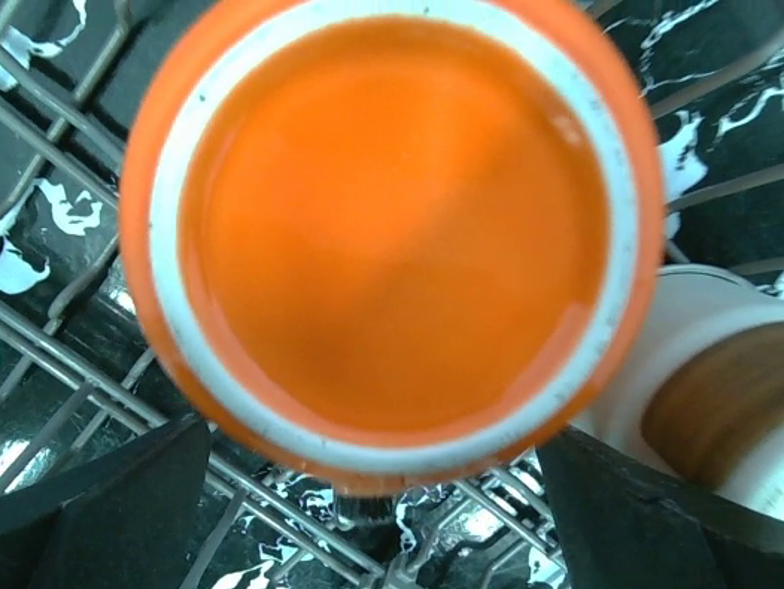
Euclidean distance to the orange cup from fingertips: 8 centimetres.
